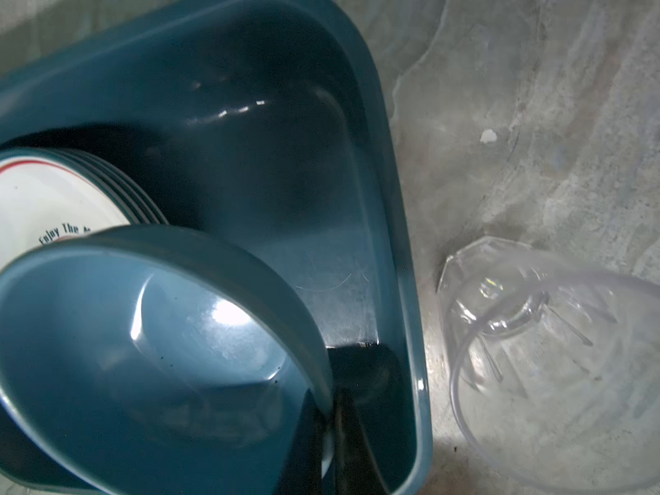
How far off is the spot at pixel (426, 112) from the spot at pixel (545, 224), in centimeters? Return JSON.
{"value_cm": 9.5}
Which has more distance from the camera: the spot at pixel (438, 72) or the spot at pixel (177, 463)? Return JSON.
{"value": "spot at pixel (438, 72)"}
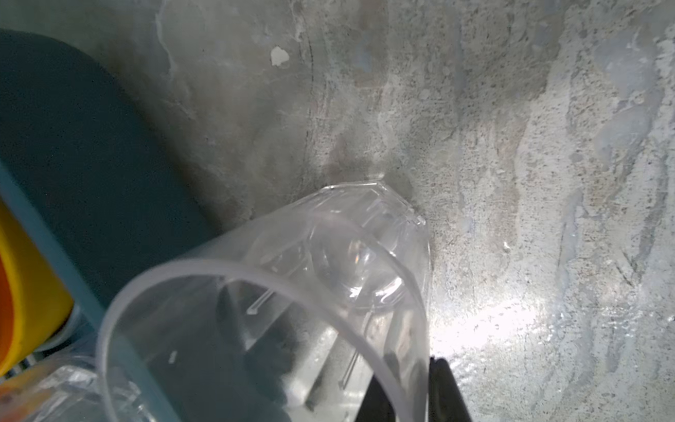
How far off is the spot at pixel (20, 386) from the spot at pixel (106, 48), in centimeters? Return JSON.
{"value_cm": 13.6}
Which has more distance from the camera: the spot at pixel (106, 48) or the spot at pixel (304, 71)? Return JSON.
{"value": "spot at pixel (106, 48)"}
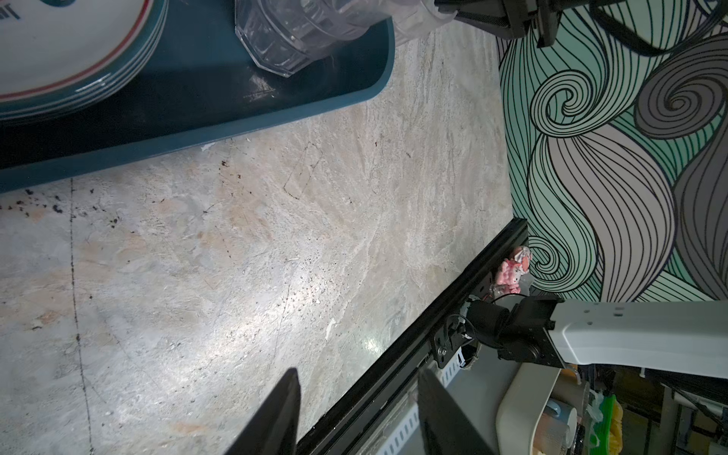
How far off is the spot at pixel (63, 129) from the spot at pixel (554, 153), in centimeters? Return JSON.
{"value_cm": 71.1}
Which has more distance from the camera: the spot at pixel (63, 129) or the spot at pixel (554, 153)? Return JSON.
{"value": "spot at pixel (554, 153)"}
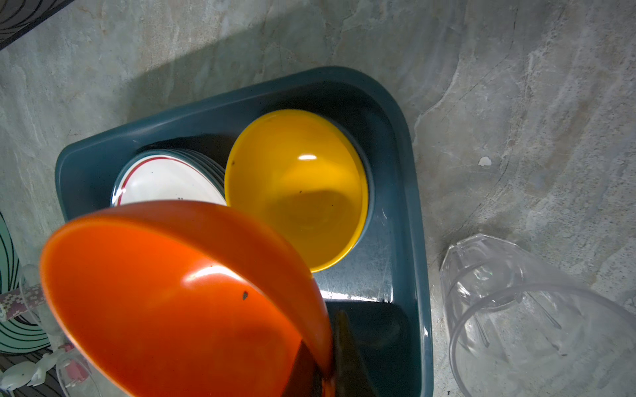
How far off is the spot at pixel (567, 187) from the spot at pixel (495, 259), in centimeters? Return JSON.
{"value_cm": 7.1}
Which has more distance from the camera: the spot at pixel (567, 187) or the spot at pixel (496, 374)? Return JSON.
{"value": "spot at pixel (496, 374)"}
